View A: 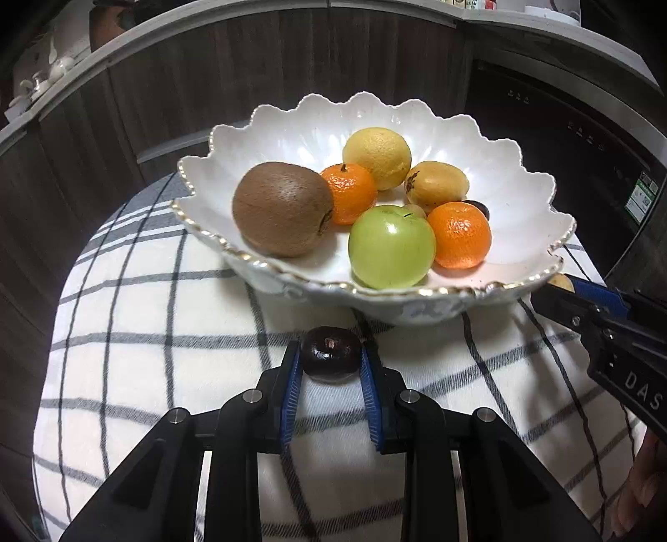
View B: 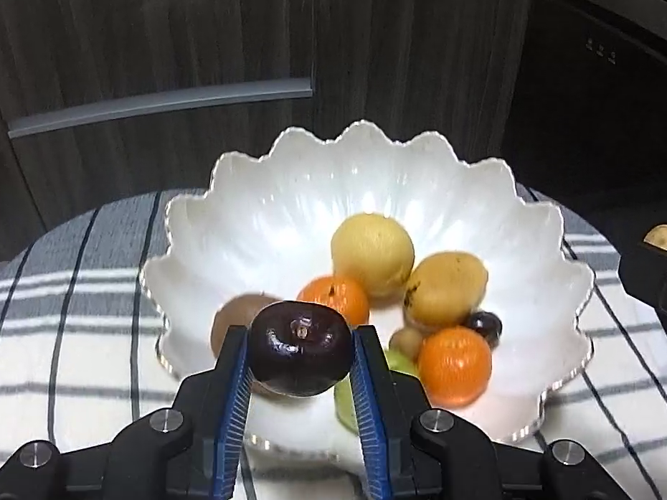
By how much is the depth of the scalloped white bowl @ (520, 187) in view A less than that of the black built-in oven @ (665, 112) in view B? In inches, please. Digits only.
10
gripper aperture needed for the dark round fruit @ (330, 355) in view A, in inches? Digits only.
1
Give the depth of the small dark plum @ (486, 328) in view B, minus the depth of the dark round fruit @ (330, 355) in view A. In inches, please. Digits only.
6
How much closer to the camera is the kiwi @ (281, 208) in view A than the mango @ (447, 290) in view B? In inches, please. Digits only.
6
